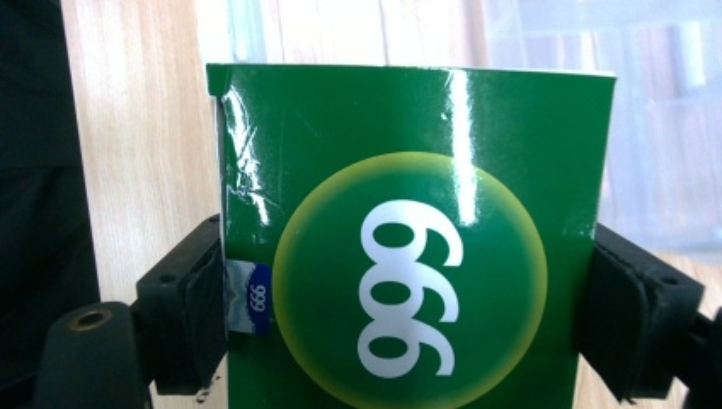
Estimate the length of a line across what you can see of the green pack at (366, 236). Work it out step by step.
Real size: about 7.3 cm
Edges: (224, 235), (592, 238)
Apparent size = sqrt((592 - 224)^2 + (238 - 235)^2) = 368 px
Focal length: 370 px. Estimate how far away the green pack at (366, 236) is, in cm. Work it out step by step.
Distance = focal length * real size / apparent size = 370 * 7.3 / 368 = 7.3 cm
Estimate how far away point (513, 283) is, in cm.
7.3
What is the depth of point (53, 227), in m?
0.297
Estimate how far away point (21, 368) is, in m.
0.325
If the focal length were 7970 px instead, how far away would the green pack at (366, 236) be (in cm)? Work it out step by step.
Distance = focal length * real size / apparent size = 7970 * 7.3 / 368 = 158.1 cm
